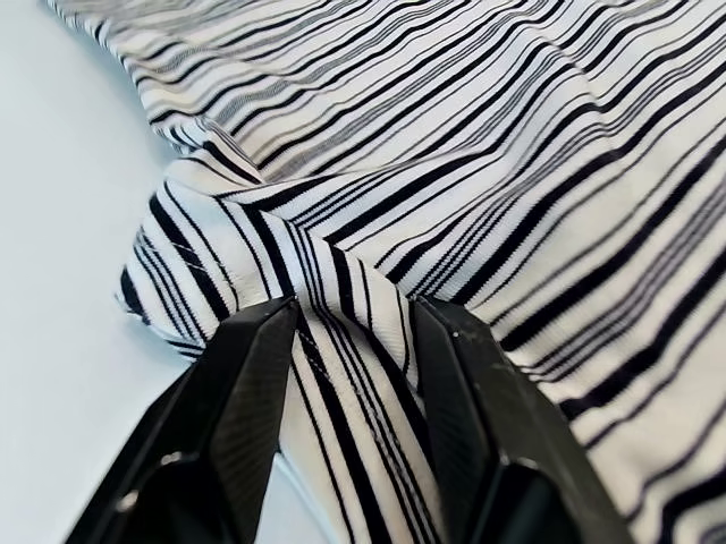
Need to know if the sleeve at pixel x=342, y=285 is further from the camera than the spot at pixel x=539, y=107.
no

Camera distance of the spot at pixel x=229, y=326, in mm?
73 mm

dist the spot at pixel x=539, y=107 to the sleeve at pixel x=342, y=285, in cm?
9.9 cm

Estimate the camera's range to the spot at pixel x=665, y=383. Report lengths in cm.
7.9 cm

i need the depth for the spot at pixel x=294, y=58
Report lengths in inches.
6.1 in

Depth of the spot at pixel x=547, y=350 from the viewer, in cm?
9.0 cm

